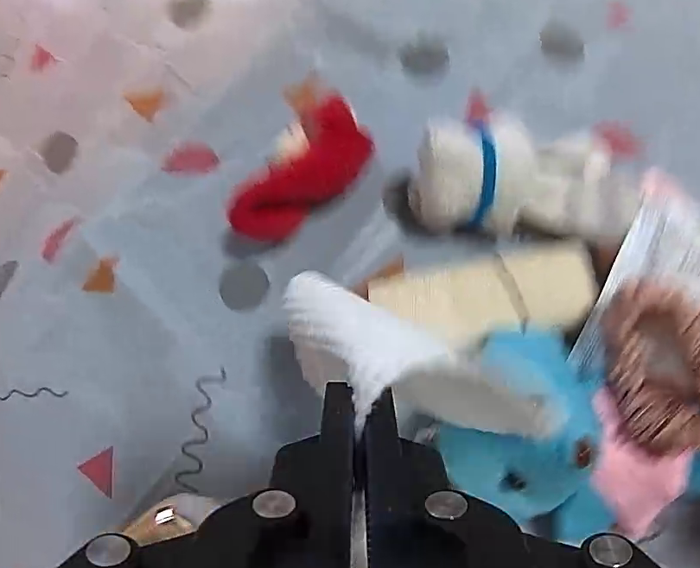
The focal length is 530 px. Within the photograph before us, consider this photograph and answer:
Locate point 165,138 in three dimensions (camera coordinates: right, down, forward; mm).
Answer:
(-120, -93, 321)

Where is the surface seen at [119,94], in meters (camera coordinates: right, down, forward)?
(-0.162, -0.131, 0.330)

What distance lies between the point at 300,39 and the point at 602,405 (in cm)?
27.4

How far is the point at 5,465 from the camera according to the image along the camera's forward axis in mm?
262

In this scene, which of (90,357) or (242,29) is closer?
(90,357)

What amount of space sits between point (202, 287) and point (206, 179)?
6.9 centimetres

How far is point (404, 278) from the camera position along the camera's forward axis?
0.799ft

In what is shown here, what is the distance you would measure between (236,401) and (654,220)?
0.706 feet

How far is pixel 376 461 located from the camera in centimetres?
9.6

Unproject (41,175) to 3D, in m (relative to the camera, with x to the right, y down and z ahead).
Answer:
(-0.229, -0.078, 0.341)

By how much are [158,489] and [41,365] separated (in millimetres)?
110

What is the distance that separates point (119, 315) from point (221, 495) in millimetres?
117

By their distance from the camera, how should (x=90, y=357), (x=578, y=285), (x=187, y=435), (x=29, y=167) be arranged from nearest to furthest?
(x=578, y=285)
(x=187, y=435)
(x=90, y=357)
(x=29, y=167)

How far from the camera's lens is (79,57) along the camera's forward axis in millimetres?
329

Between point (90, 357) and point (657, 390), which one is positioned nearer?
point (657, 390)

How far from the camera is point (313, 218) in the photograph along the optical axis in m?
0.29

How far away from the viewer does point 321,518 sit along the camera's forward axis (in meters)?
0.08

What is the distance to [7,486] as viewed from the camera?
25.7 cm

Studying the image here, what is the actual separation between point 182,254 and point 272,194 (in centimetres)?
7.3

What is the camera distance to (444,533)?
74 mm

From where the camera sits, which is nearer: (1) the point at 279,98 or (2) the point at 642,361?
(2) the point at 642,361

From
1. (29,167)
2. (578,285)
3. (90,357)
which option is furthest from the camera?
(29,167)

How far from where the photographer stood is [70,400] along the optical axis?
0.27m
